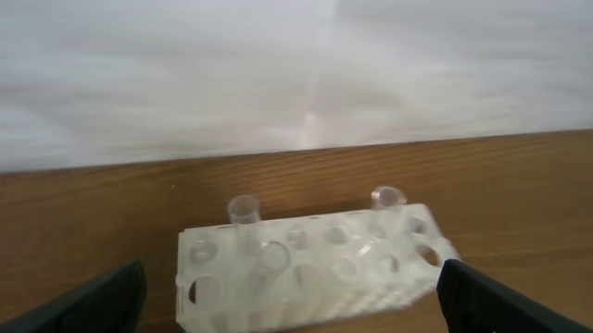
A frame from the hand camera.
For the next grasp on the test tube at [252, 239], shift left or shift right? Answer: left
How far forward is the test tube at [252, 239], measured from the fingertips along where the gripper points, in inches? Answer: 3.2
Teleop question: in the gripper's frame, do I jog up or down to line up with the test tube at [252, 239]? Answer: down
